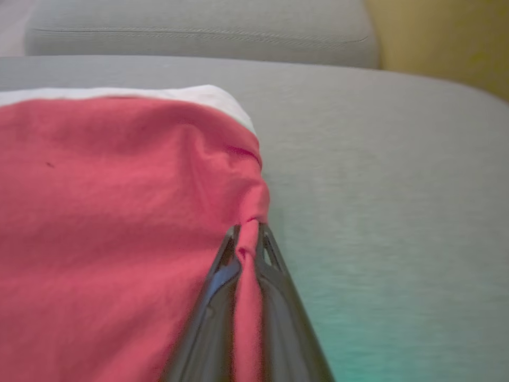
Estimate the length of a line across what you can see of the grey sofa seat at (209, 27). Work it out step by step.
Real size ~ 52.0 cm
Opposite edges: (29, 21), (373, 34)
Size in pixels = sqrt((373 - 29)**2 + (34 - 21)**2) = 344 px
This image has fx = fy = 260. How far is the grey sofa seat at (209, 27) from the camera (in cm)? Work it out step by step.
Distance from the camera = focal length * real size / size in pixels = 260 * 52.0 / 344 = 39.3 cm
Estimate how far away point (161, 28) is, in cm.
35.8
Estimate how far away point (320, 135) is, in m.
0.18
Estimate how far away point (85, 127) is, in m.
0.15
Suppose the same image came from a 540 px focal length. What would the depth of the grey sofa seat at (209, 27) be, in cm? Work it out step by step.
Distance from the camera = focal length * real size / size in pixels = 540 * 52.0 / 344 = 81.6 cm
